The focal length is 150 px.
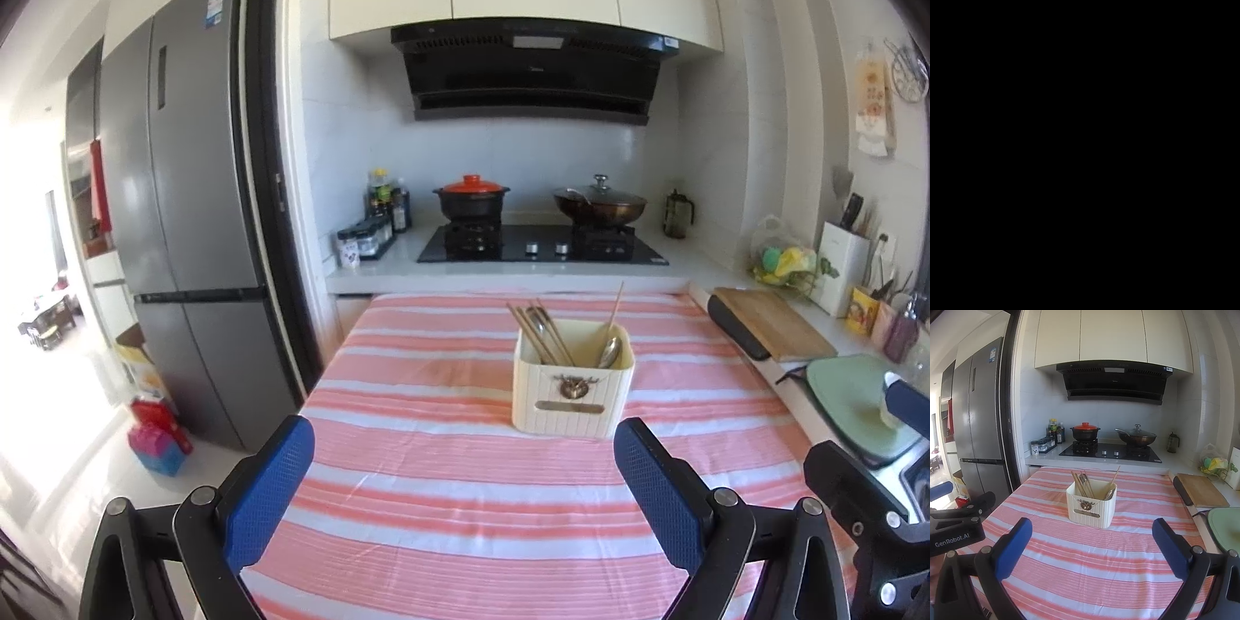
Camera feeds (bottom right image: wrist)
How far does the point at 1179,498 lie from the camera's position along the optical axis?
0.619m

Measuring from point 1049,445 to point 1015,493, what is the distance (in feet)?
2.071

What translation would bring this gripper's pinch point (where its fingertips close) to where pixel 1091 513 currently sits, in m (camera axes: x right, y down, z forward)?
(0.016, 0.115, 0.343)

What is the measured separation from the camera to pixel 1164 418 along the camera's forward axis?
1.231 m

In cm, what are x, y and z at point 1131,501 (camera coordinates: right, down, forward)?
(20.6, 16.4, 61.6)

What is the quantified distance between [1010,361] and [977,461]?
926 mm

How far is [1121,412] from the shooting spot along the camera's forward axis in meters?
1.321

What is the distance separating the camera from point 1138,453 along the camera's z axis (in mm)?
1069

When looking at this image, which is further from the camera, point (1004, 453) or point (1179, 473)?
point (1004, 453)

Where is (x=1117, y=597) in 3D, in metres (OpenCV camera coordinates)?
(0.075, 0.319, 0.239)

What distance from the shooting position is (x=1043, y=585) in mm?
271

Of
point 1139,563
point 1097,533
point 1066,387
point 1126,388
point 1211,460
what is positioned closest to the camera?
point 1139,563

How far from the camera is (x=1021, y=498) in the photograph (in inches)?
25.52

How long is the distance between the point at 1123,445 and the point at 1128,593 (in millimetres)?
1222

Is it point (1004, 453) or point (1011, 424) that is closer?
point (1011, 424)

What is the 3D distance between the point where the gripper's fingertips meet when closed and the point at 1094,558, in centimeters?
32.8

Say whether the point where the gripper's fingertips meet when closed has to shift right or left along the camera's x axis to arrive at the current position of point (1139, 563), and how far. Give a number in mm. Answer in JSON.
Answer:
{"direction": "right", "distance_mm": 147}

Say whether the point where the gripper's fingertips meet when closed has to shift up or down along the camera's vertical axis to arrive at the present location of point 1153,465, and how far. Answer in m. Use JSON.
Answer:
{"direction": "up", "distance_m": 0.046}

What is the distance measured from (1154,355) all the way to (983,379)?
1330 millimetres

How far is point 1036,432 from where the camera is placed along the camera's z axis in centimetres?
119.4

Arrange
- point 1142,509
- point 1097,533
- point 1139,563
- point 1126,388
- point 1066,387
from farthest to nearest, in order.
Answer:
point 1066,387 > point 1126,388 > point 1142,509 > point 1097,533 > point 1139,563

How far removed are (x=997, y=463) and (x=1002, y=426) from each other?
33.0 centimetres

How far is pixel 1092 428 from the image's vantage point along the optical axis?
1.135m

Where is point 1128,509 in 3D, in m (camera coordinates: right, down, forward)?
(0.179, 0.183, 0.571)

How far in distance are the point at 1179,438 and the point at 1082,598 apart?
134.3 centimetres

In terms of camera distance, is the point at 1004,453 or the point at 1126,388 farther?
the point at 1126,388

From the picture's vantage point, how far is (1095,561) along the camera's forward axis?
35.3 cm
